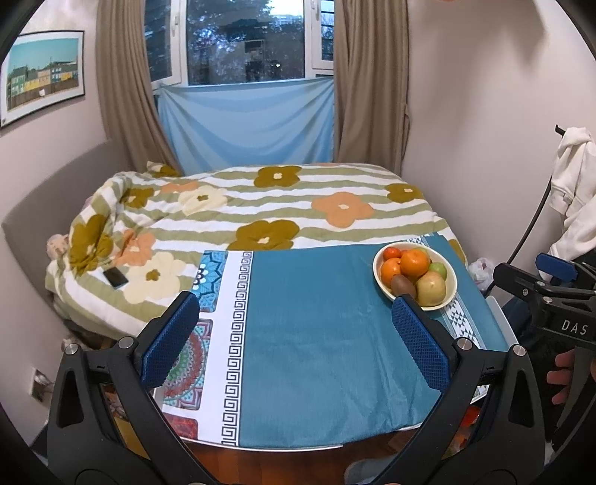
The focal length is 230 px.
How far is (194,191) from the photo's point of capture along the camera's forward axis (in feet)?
3.79

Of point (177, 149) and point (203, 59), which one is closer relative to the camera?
point (203, 59)

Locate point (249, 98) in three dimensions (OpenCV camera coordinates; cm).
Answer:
(-32.7, -90.4, 139.5)

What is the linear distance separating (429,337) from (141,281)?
88.0cm

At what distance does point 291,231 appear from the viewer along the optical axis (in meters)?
0.91

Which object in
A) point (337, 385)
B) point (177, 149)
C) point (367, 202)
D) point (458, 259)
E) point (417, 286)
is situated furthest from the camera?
point (177, 149)

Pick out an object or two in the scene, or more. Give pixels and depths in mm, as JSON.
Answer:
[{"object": "blue tablecloth", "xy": [309, 328], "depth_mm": 380}, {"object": "yellowish apple", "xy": [431, 288], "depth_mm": 353}, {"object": "brown kiwi", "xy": [403, 286], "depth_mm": 376}, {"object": "cream bowl", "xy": [377, 261], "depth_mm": 468}, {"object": "orange", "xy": [414, 262], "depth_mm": 387}]

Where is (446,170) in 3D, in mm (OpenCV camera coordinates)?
(829, -319, 1046)

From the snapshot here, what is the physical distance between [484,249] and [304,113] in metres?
1.42

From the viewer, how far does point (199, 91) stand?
130.3 centimetres

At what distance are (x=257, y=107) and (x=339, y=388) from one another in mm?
1627

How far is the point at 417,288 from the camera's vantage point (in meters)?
0.38

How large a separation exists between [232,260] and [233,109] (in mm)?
1313

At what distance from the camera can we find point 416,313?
0.09 metres

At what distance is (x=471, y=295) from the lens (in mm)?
393

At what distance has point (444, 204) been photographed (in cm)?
110.4

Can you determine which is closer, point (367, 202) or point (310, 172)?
point (367, 202)

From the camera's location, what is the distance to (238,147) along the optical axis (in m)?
1.58
